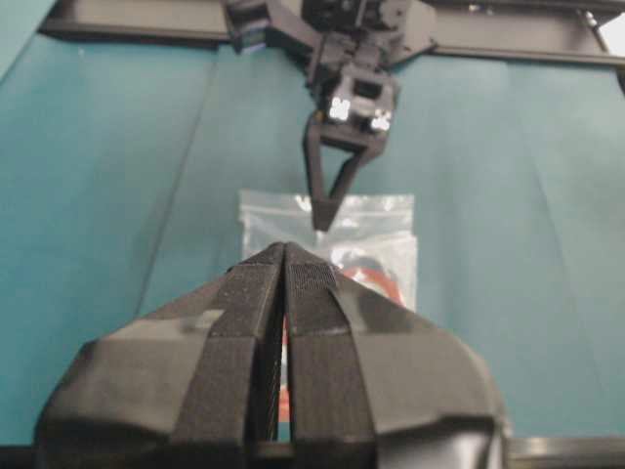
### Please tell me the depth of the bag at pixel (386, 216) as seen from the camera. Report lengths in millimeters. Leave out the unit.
447

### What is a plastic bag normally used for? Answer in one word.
Storage

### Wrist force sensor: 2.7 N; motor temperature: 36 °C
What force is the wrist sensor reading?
2.7 N

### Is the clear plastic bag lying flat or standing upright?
The clear plastic bag is lying flat.

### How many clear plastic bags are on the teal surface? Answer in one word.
One

